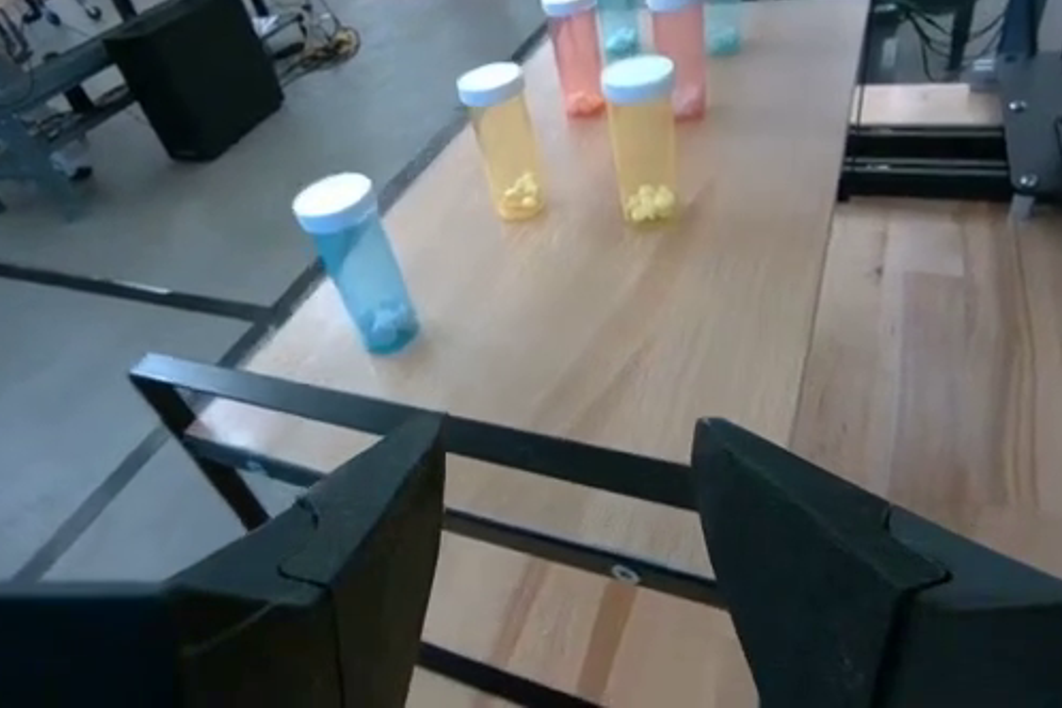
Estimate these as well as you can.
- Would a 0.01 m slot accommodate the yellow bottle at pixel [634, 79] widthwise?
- No.
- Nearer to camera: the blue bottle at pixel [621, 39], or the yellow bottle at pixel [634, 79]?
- The yellow bottle.
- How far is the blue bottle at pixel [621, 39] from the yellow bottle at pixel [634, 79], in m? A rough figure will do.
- Roughly 0.19 m.
